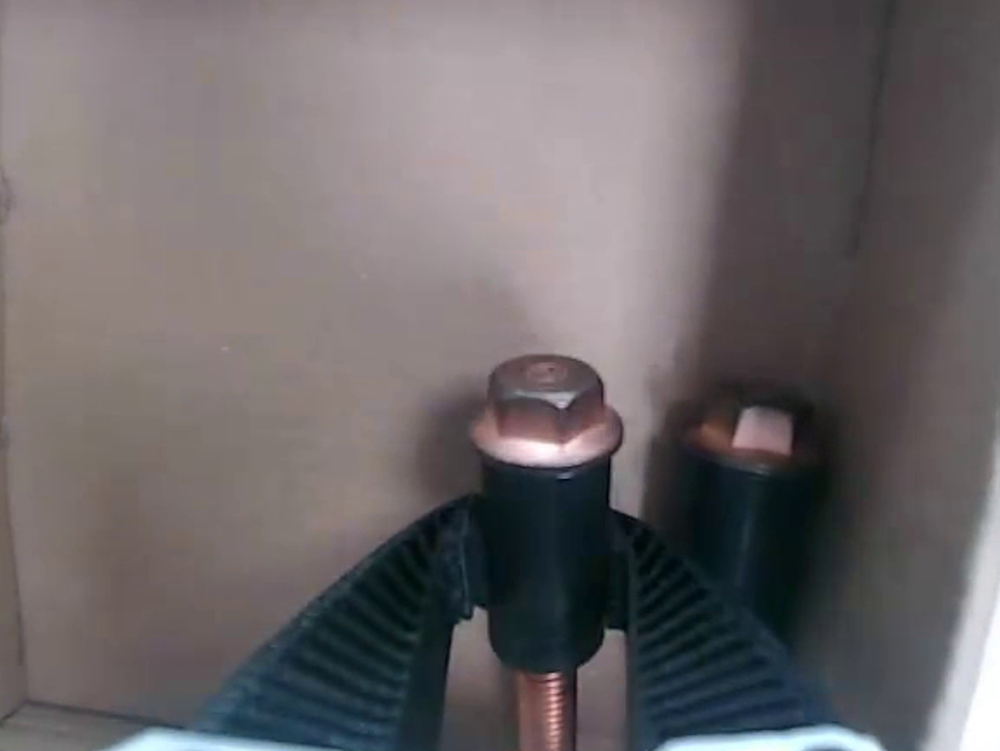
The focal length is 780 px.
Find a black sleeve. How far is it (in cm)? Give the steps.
Location: (546, 580)
Endpoints: (485, 569), (608, 565)
Size in pixels = √((608 - 485)² + (569 - 565)²) = 123 px
Actual size ≈ 2.0 cm
Depth = focal length · actual size / size in pixels = 780 · 2.0 / 123 = 12.7 cm
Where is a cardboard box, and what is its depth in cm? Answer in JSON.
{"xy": [262, 259], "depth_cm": 13.2}
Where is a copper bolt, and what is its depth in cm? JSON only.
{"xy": [546, 413], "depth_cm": 10.8}
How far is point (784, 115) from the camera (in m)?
0.12
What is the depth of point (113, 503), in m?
0.14
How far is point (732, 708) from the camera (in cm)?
8.7
